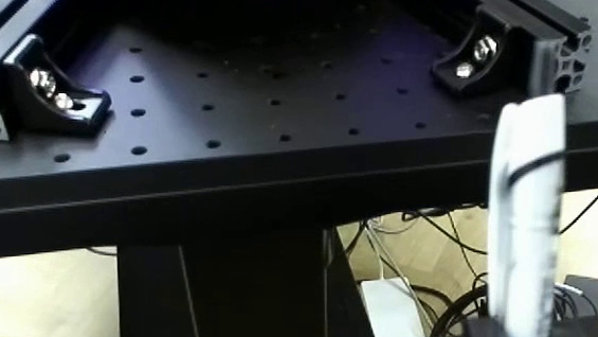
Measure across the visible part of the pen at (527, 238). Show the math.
Physical span ≈ 1.5 cm
Endpoints: (488, 236), (559, 241)
Apparent span = √((559 − 488)² + (241 − 236)²) = 71 px
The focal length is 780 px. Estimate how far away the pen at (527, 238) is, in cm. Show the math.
Depth = focal length × physical span ÷ apparent span = 780 × 1.5 ÷ 71 = 16.5 cm
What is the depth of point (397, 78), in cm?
36.8
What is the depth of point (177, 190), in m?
0.322
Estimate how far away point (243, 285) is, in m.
0.442
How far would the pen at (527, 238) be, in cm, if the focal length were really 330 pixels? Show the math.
Depth = focal length × physical span ÷ apparent span = 330 × 1.5 ÷ 71 = 7.0 cm
